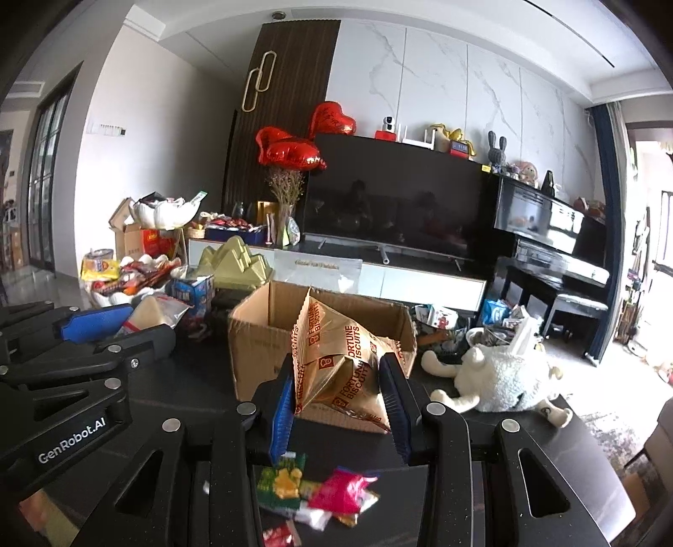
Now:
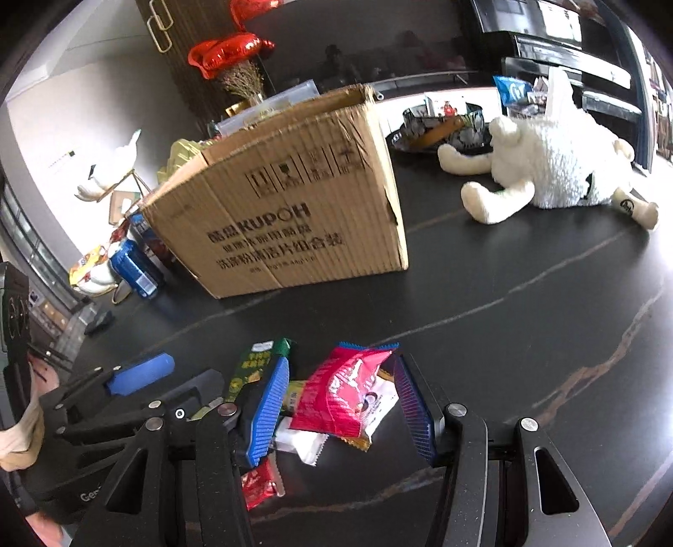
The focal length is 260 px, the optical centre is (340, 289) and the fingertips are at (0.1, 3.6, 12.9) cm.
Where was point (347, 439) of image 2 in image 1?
[342, 519]
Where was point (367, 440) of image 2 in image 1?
[354, 521]
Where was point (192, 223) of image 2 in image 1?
[270, 355]
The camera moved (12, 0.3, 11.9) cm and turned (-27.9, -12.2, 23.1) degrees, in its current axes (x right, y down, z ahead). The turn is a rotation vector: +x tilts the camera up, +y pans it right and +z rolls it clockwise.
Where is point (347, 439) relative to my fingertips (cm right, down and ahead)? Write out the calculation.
Match in image 1: (342, 519)
Lens distortion: too large to triangulate
Depth ≈ 14.8 cm
Right of the camera ≈ 0.5 cm
Down from the camera ≈ 9.7 cm
Offset = (right, down, depth) - fingertips = (0.5, 9.7, 14.8) - (0.1, 3.6, 12.9) = (0.4, 6.1, 1.9) cm
Would the fingertips close on that exact spot? no
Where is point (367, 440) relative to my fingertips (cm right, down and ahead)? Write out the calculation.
Match in image 1: (354, 521)
Lens distortion: too large to triangulate
Depth ≈ 14.3 cm
Right of the camera ≈ 1.7 cm
Down from the camera ≈ 9.5 cm
Offset = (right, down, depth) - fingertips = (1.7, 9.5, 14.3) - (0.1, 3.6, 12.9) = (1.6, 5.9, 1.4) cm
Would the fingertips close on that exact spot? no
